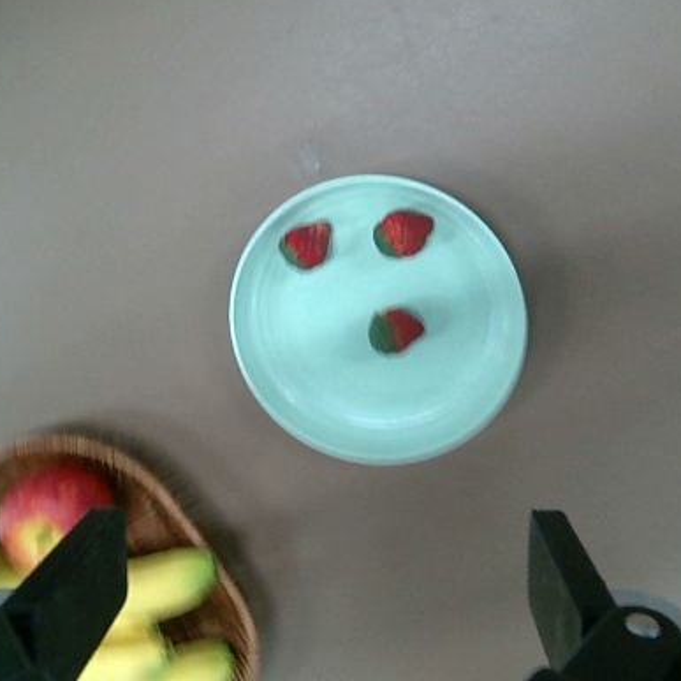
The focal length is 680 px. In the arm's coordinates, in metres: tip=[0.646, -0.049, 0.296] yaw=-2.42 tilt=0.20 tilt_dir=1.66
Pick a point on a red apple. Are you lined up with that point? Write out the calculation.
Red apple: pixel (51, 507)
Going straight down, the gripper lands at: (410, 250)
Offset right in the image ≈ -0.243 m
Offset up in the image ≈ -0.172 m
Image right, in the arm's axes = (cos(yaw), sin(yaw)) = (cos(-2.42), sin(-2.42)) = (-0.751, -0.661)
Image up, in the arm's axes = (-sin(yaw), cos(yaw)) = (0.661, -0.751)
Move = offset right × image right + offset up × image up = -0.243 × (-0.751, -0.661) + (-0.172) × (0.661, -0.751) = (0.069, 0.290) m
New position = tip + move = (0.646, -0.049) + (0.069, 0.290) = (0.715, 0.241) m
Distance to move = √(0.069² + 0.290²) = 0.298 m
Lined up (within 0.02 m)? 0.298 ≥ 0.02, so no
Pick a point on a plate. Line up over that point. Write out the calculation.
Plate: pixel (333, 373)
Going straight down, the gripper lands at: (410, 250)
Offset right in the image ≈ -0.055 m
Offset up in the image ≈ -0.090 m
Image right, in the arm's axes = (cos(yaw), sin(yaw)) = (cos(-2.42), sin(-2.42)) = (-0.751, -0.661)
Image up, in the arm's axes = (-sin(yaw), cos(yaw)) = (0.661, -0.751)
Move = offset right × image right + offset up × image up = -0.055 × (-0.751, -0.661) + (-0.090) × (0.661, -0.751) = (-0.018, 0.104) m
New position = tip + move = (0.646, -0.049) + (-0.018, 0.104) = (0.628, 0.055) m
Distance to move = √((-0.018)² + 0.104²) = 0.106 m
Lined up to begin with (within 0.02 m)? 0.106 ≥ 0.02, so no
